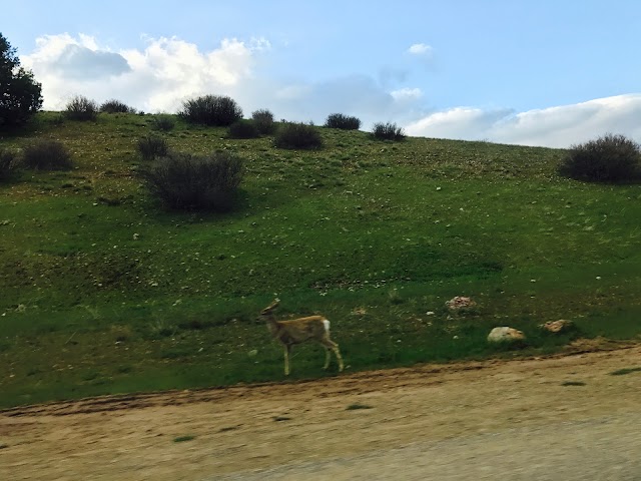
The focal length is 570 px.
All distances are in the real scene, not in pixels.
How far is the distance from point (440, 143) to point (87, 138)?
28.4 metres

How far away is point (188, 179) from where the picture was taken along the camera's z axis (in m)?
27.8

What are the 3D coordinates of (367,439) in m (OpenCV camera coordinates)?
(0.65, 2.78, 7.98)

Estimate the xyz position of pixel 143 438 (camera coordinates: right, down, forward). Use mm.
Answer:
(-2797, 3130, 9023)

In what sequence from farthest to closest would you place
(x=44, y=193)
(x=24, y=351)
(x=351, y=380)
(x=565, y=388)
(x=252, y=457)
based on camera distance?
(x=44, y=193)
(x=24, y=351)
(x=351, y=380)
(x=565, y=388)
(x=252, y=457)

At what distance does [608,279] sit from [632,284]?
81 centimetres

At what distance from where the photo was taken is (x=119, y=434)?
9.41 meters

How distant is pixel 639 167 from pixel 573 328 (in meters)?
23.8

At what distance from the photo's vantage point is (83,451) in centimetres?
859

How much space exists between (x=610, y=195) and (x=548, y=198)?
333 cm

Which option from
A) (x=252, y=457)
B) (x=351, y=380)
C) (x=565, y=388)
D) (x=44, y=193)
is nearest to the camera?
(x=252, y=457)

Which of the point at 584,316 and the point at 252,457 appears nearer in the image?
the point at 252,457

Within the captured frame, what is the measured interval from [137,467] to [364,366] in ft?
21.1

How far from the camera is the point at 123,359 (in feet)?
47.1

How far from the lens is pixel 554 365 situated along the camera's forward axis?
12.2 m

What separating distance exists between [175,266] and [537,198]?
18517mm

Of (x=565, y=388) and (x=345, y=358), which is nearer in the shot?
(x=565, y=388)

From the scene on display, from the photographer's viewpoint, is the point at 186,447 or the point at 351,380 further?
the point at 351,380

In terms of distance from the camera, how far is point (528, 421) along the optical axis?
27.3 ft

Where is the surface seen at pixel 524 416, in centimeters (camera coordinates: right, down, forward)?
(307, 265, 860)

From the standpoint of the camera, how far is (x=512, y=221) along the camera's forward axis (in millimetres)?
25531

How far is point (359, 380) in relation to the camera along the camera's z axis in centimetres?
1203

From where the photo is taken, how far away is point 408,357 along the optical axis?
44.0 ft
